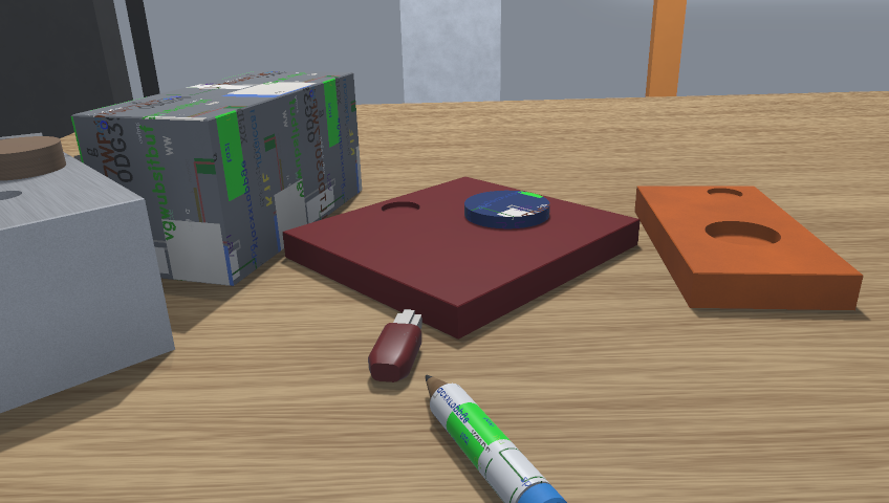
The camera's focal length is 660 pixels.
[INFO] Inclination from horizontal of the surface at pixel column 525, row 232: 2 degrees
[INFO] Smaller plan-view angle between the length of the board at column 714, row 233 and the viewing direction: 5 degrees
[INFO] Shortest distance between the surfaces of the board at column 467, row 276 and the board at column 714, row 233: 1.0 cm
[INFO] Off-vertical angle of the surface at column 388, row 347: 89 degrees
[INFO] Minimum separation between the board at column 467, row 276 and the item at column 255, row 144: 0.8 cm
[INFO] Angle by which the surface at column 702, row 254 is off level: 0 degrees
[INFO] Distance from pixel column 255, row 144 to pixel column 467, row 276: 14.9 cm
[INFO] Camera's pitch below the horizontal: 22 degrees
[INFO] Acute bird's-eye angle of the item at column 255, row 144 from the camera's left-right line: 74 degrees
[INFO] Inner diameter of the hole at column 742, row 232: 4.0 cm
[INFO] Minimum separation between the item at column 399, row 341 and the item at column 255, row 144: 11.2 cm
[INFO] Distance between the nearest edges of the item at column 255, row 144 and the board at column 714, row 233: 21.6 cm
